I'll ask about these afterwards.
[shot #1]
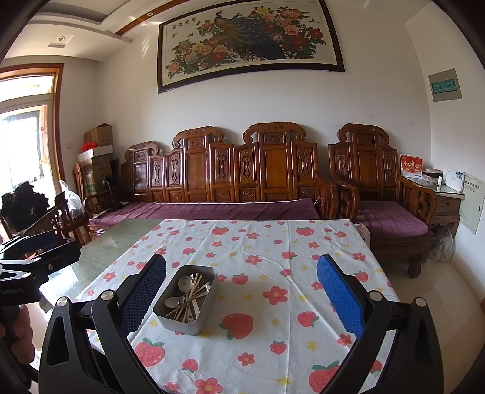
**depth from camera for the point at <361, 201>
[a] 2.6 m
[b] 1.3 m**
[b]

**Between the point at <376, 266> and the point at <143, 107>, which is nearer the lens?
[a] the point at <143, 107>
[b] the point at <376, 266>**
[b]

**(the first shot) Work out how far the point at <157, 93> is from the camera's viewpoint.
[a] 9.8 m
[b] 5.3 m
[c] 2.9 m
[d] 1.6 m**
[d]

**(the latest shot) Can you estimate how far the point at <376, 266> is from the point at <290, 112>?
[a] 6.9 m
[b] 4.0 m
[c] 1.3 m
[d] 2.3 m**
[c]

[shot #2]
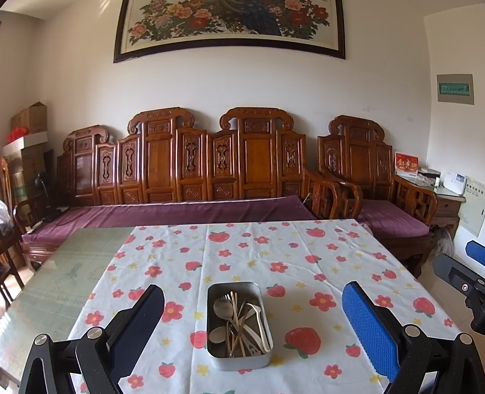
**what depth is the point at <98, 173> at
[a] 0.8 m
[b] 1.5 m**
[b]

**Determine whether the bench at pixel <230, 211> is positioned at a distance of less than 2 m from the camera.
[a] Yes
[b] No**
[a]

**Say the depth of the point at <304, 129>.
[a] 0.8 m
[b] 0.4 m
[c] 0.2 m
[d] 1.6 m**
[d]

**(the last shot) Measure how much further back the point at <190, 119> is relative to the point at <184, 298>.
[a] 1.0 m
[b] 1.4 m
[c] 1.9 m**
[a]

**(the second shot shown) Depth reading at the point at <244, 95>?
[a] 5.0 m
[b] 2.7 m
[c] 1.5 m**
[c]

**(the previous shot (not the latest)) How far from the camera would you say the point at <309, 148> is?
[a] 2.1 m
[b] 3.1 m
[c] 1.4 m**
[c]

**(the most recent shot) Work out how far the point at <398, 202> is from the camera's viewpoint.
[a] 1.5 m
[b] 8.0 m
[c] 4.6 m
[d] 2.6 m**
[a]

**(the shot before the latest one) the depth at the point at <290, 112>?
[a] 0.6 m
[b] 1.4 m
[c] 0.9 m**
[b]

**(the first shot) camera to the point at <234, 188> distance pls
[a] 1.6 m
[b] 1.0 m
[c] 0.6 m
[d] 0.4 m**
[a]

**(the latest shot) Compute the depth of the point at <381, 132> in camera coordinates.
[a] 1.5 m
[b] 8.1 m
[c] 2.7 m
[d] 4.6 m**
[a]

